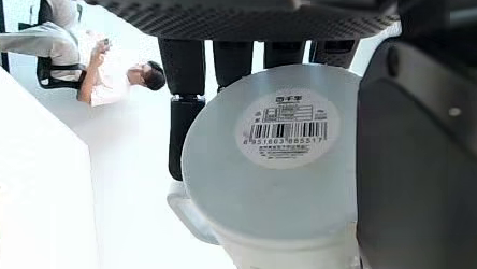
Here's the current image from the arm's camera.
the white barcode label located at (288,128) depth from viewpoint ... 9.1 cm
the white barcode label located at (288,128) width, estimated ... 3.0 cm
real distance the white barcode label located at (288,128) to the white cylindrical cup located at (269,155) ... 1.0 cm
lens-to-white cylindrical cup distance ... 8.6 cm
